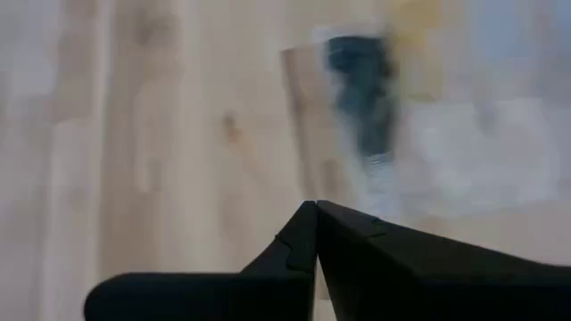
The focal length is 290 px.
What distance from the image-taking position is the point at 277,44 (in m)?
0.25

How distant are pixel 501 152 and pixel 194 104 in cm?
23.5

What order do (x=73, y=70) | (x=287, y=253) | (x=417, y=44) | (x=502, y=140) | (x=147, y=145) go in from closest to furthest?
(x=287, y=253) → (x=502, y=140) → (x=417, y=44) → (x=147, y=145) → (x=73, y=70)

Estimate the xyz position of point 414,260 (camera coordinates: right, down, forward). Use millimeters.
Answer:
(23, 18, 51)

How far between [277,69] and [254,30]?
0.150 ft

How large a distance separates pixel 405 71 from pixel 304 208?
0.17m

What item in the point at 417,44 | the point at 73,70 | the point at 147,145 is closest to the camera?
the point at 417,44

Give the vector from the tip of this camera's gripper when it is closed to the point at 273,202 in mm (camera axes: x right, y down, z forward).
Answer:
(-20, 12, 106)

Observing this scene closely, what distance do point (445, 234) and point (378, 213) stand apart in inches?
1.74

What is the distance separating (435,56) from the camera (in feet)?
0.72

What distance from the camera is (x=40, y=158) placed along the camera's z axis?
0.26 m

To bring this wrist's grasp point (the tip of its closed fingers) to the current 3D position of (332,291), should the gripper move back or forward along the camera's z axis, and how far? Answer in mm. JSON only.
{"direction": "back", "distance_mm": 25}

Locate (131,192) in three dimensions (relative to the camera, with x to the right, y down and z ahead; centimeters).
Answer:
(-12.8, 2.5, 23.7)

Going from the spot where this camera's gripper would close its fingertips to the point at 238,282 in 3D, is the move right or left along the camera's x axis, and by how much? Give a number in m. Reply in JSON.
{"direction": "left", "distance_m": 0.016}

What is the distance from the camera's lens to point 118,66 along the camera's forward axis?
0.27 meters

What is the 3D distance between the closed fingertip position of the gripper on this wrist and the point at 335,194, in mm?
102

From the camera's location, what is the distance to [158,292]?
0.04 m

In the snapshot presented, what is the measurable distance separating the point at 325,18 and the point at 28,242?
31.5 centimetres

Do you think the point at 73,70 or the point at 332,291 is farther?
the point at 73,70

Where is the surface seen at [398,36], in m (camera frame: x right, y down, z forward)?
(0.089, -0.100, 0.228)

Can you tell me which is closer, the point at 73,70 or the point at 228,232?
the point at 228,232

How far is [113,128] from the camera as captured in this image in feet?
0.84

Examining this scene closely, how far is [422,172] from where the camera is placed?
20.1cm

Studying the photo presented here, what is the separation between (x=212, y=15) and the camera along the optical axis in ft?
0.87

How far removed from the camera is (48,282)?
231mm

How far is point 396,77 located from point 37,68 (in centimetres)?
34.3

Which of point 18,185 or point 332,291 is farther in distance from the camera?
point 18,185
